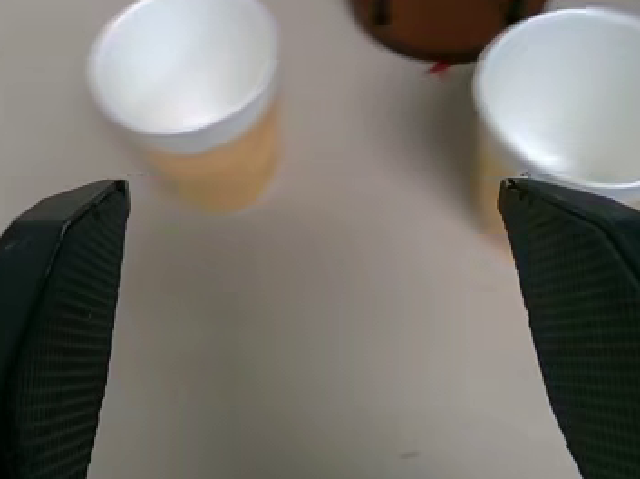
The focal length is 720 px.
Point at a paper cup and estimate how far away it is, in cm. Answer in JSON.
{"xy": [184, 66], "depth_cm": 30.6}
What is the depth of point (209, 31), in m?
0.294
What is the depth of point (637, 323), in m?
0.069
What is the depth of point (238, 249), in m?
0.311
